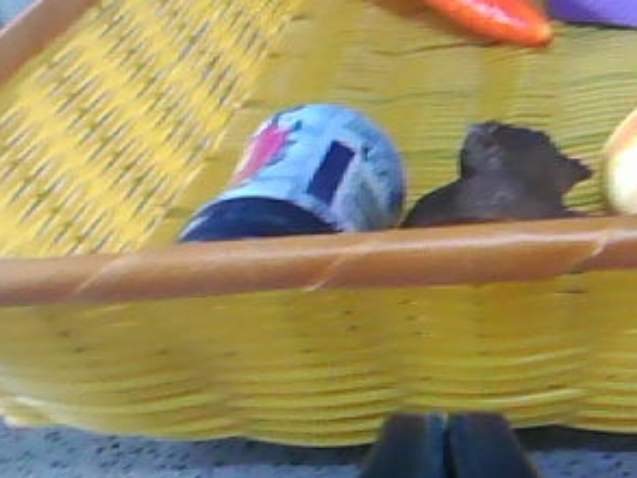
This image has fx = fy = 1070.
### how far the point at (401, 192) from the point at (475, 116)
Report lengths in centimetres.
10.6 cm

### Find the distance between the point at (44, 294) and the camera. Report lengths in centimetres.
20.1 cm

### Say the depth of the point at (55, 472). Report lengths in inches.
11.3 in

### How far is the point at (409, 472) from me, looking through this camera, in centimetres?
9.6 cm

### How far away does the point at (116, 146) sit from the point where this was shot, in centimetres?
34.9 cm

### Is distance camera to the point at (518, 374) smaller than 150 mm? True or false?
false

